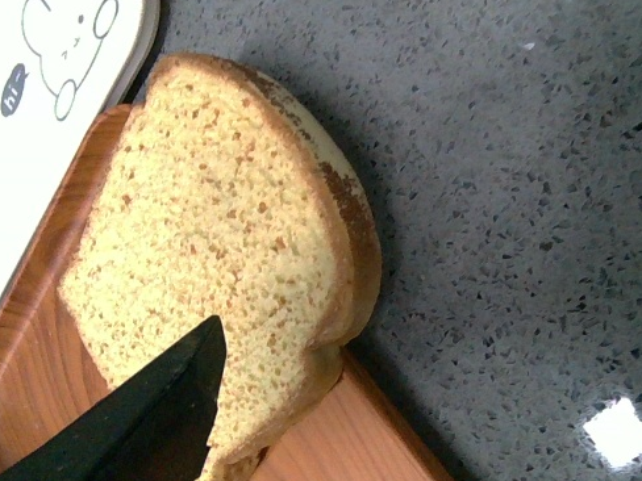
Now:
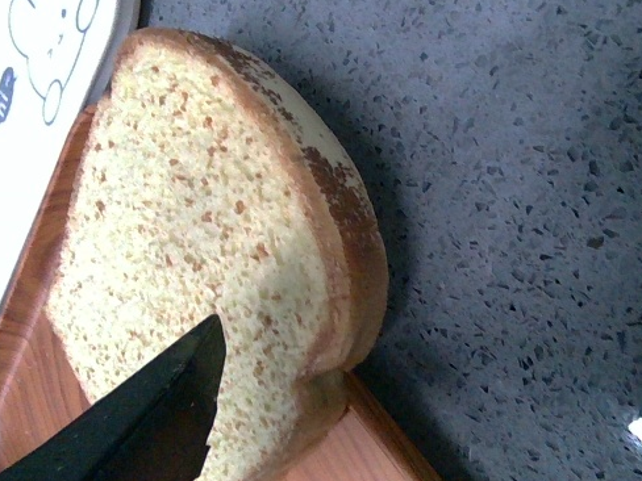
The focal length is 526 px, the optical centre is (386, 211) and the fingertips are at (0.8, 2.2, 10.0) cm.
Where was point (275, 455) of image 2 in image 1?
[283, 411]
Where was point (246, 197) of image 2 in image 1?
[269, 200]
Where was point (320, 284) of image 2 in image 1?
[329, 271]
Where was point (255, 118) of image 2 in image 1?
[280, 137]
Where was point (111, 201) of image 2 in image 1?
[138, 196]
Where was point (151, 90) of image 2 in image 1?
[185, 104]
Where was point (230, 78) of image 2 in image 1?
[260, 102]
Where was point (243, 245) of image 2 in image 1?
[264, 238]
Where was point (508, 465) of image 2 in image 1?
[471, 424]
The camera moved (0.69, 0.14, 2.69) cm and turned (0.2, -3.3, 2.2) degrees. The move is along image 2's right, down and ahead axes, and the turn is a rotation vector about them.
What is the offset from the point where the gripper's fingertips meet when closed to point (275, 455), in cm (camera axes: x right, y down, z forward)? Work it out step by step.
Same point in image 1: (283, 411)
Lens distortion: small
Without the rotation = (283, 411) rotated by (-0.2, 3.3, -2.2) degrees = (322, 414)
Parallax in x = 322 - 275 = 47 px
Pixels from centre = 322 - 386 = -64 px
Depth = (focal length * move right - pixels from centre * move ahead) / parallax = (526 * 0.69 - (-64) * 2.69) / 47 = (362.94 - (-172.16)) / 47 = 535.1 / 47 = 11.4 cm
Right of the camera = (x - centre x) * depth / focal length = (275 - 386) * 11.4 / 526 = -2.4 cm
Down from the camera = (y - centre y) * depth / focal length = (455 - 211) * 11.4 / 526 = 5.3 cm
Offset = (right, down, depth) - fingertips = (-2.4, 5.3, 11.4) - (0.8, 2.2, 10.0) = (-3.2, 3.1, 1.4) cm
Between the fingers? no
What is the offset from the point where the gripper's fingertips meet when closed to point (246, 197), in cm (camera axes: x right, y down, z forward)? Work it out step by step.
Same point in image 1: (269, 200)
Lens distortion: small
Without the rotation = (269, 200) rotated by (-0.2, 3.3, -2.2) degrees = (300, 206)
Parallax in x = 300 - 246 = 54 px
Pixels from centre = 300 - 386 = -86 px
Depth = (focal length * move right - pixels from centre * move ahead) / parallax = (526 * 0.69 - (-86) * 2.69) / 54 = (362.94 - (-231.34)) / 54 = 594.28 / 54 = 11.0 cm
Right of the camera = (x - centre x) * depth / focal length = (246 - 386) * 11.0 / 526 = -2.9 cm
Down from the camera = (y - centre y) * depth / focal length = (197 - 211) * 11.0 / 526 = -0.3 cm
Offset = (right, down, depth) - fingertips = (-2.9, -0.3, 11.0) - (0.8, 2.2, 10.0) = (-3.7, -2.5, 1.0) cm
Between the fingers? no
